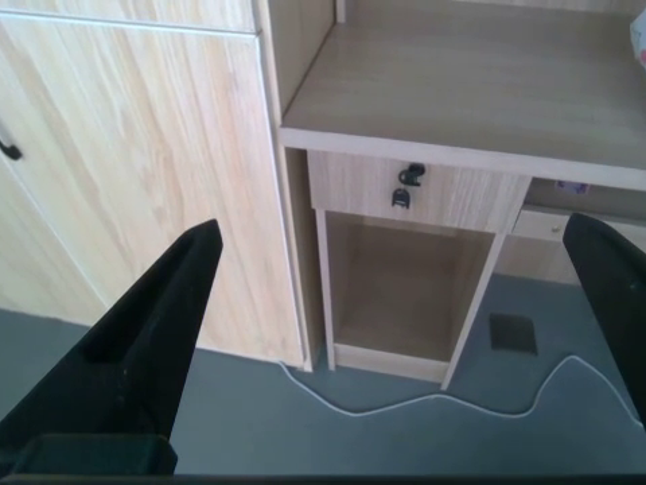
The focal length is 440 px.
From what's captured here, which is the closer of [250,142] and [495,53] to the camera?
[250,142]

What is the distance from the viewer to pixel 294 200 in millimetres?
597

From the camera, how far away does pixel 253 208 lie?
0.596 meters

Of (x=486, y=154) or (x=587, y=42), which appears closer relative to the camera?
(x=486, y=154)

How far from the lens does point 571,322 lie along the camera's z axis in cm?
101.0

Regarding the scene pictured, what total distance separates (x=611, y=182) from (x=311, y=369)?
671 mm

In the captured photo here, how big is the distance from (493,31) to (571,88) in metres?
0.168

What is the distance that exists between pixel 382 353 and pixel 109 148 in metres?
0.589

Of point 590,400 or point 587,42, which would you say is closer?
point 587,42

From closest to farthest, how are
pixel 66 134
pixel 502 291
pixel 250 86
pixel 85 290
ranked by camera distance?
pixel 250 86 < pixel 66 134 < pixel 85 290 < pixel 502 291

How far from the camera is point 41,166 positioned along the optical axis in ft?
2.063

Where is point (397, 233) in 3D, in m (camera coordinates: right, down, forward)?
(0.176, -0.020, 1.043)

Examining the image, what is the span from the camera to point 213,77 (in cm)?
46.9

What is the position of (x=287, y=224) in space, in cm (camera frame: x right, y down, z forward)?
(-4.8, -2.4, 61.3)

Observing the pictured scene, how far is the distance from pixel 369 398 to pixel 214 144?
622 millimetres

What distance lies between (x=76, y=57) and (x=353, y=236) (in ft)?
1.816

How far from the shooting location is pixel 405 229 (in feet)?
3.411

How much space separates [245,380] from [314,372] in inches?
5.68

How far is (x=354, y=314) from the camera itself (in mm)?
917

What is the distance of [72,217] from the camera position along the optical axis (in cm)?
69.6

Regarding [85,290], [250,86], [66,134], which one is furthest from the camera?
[85,290]

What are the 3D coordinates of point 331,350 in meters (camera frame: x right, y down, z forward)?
(0.018, 0.217, 0.888)

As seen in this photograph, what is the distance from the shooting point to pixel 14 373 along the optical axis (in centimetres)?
94.9
